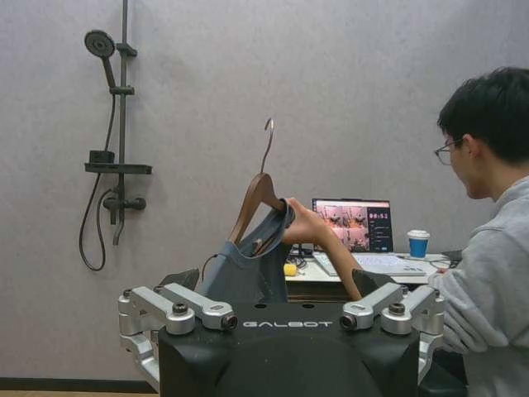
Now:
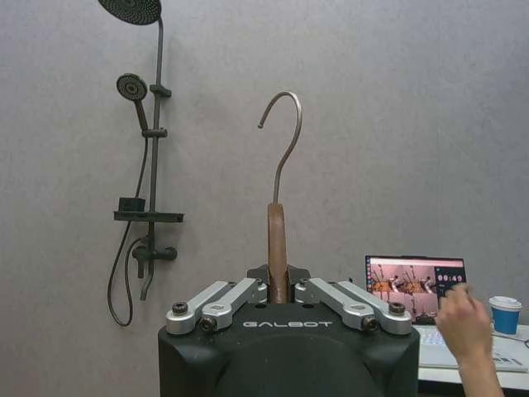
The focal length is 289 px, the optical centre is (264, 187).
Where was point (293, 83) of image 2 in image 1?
[251, 49]
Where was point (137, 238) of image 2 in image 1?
[108, 189]
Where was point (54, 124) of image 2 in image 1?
[14, 78]
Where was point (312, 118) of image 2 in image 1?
[268, 82]
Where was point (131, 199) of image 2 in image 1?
[101, 152]
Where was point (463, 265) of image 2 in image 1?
[389, 205]
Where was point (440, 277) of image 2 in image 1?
[371, 215]
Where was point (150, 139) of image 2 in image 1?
[117, 96]
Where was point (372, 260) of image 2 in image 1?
[318, 203]
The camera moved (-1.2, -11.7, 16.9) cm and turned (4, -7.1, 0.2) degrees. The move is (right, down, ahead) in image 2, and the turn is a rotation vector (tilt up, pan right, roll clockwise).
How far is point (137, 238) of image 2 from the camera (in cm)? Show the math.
Same point in image 1: (108, 189)
Lens distortion: small
Corrected for the turn = (108, 189) rotated by (-4, 7.1, -0.2) degrees = (151, 209)
Shift in y = 209 − 238 = -29 px
Pixels from centre = 209 − 187 = 22 px
Depth = (focal length × move down − pixels from centre × move ahead) / shift = (289 × (-11.7) − 22 × 16.9) / (-29) = (-3381.3 − 371.8) / (-29) = -3753.1 / (-29) = 129.4 cm
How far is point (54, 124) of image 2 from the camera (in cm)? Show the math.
Same point in image 1: (14, 78)
Lens distortion: small
Corrected for the turn = (14, 78) rotated by (-4, 7.1, -0.2) degrees = (75, 110)
Shift in x = 75 − 54 = 21 px
Pixels from centre = 75 − 264 = -189 px
Depth = (focal length × move right − pixels from centre × move ahead) / shift = (289 × (-1.2) − (-189) × 16.9) / 21 = (-346.8 − (-3194.1)) / 21 = 2847.3 / 21 = 135.6 cm
